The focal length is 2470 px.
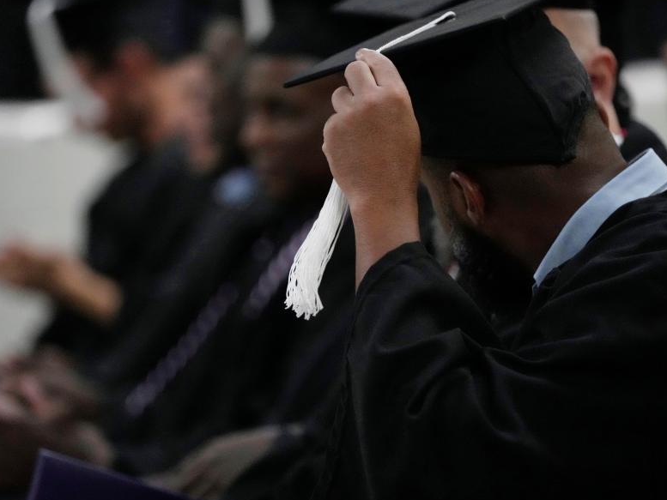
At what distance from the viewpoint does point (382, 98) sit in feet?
8.87

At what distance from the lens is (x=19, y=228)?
13052mm

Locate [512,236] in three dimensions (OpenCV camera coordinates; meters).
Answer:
(0.21, -0.02, 2.92)

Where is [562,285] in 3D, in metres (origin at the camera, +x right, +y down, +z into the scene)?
(0.25, 0.04, 2.69)

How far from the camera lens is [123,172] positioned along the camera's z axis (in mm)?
10158

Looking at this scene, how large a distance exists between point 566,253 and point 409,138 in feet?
0.79

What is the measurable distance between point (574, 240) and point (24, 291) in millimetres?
6450

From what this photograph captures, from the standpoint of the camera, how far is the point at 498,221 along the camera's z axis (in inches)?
114

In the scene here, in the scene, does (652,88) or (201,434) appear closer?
(201,434)

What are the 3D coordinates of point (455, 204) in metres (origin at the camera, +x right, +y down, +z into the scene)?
(0.15, -0.05, 2.96)

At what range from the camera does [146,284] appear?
27.9 feet

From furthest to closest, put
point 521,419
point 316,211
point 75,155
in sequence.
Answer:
point 75,155
point 316,211
point 521,419

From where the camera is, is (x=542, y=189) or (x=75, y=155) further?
(x=75, y=155)

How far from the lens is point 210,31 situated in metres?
8.69

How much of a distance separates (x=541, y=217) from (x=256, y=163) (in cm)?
320

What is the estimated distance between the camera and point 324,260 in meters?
2.91

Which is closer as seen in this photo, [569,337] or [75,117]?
[569,337]

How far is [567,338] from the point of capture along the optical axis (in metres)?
2.55

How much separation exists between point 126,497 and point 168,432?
2.88 m

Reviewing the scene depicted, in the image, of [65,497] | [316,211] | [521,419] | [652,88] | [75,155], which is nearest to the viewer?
[521,419]

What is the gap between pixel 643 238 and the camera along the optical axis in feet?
8.62

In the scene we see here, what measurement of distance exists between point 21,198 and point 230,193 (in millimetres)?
5414

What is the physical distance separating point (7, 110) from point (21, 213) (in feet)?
3.46
